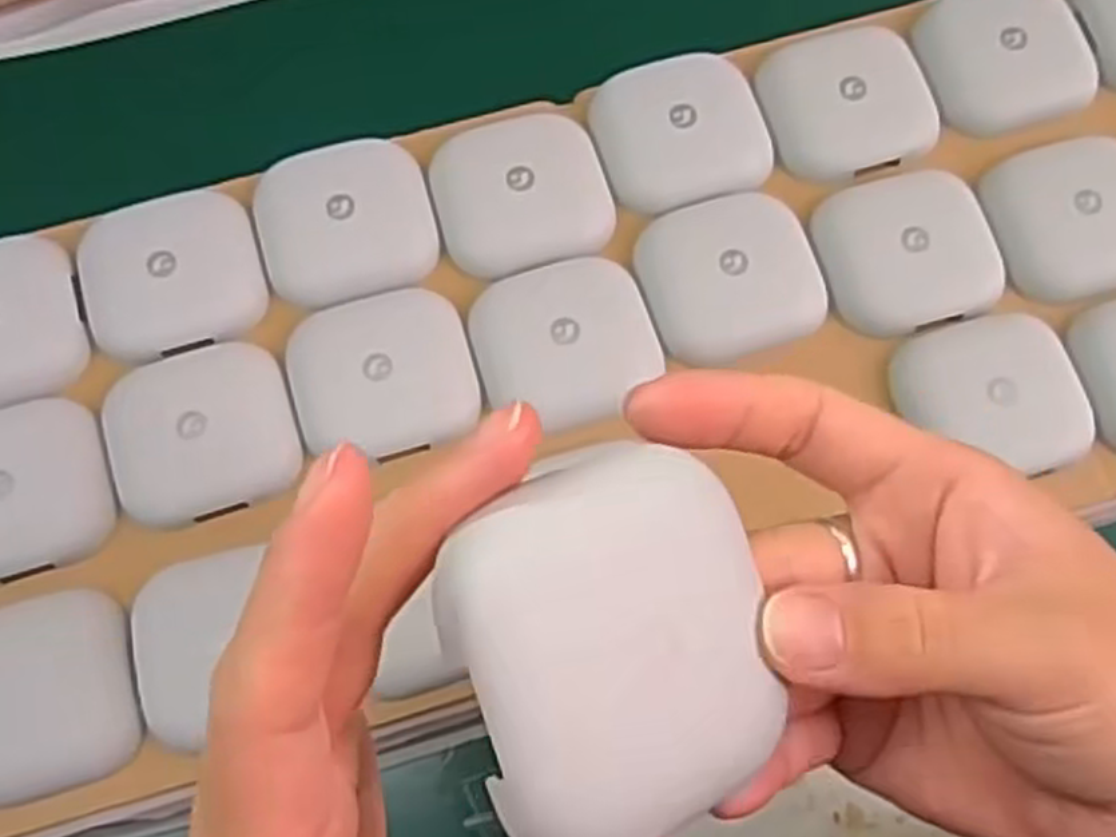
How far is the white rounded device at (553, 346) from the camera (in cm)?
39.7
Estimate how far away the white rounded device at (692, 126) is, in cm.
42.3
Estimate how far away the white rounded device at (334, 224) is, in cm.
41.2
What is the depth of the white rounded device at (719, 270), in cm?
40.7
